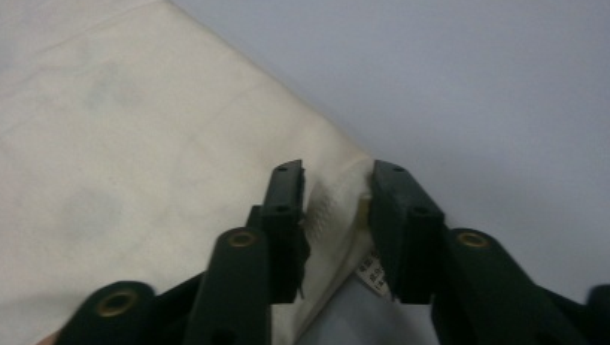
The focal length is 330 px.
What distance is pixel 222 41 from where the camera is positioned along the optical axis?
0.15 m

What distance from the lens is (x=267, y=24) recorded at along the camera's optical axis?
15.6cm

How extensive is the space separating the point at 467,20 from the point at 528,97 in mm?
47

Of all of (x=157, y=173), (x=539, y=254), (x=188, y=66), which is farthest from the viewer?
(x=188, y=66)

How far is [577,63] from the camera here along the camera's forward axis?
0.424 feet

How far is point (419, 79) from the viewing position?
133mm

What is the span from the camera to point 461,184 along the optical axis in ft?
0.36

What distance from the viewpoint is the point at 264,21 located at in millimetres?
157

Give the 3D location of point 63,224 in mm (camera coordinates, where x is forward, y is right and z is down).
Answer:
(116, -87, 19)

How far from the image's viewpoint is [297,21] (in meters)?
0.15

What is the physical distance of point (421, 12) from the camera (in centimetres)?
15.1

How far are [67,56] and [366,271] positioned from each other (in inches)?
6.73

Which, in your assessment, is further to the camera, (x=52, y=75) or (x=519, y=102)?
(x=52, y=75)

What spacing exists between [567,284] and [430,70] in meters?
0.09

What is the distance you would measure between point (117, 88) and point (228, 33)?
57mm

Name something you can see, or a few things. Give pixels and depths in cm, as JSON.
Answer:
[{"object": "small label", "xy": [373, 277], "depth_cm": 9.5}, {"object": "cloth", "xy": [124, 142], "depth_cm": 13.0}]

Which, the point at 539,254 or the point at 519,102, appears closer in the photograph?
the point at 539,254

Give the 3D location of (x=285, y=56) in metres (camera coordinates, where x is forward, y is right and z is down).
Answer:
(0.145, -0.009, -0.052)
